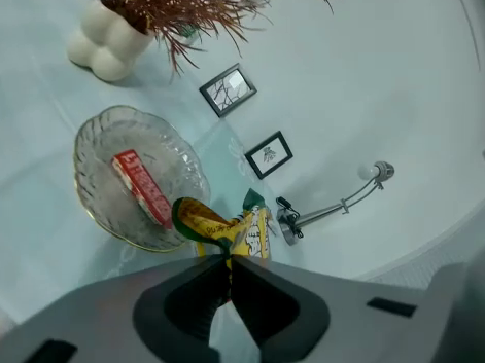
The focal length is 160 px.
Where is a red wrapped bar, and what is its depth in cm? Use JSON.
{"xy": [141, 191], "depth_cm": 13.5}
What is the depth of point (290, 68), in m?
0.418
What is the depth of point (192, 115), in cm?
32.7
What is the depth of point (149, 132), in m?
0.182
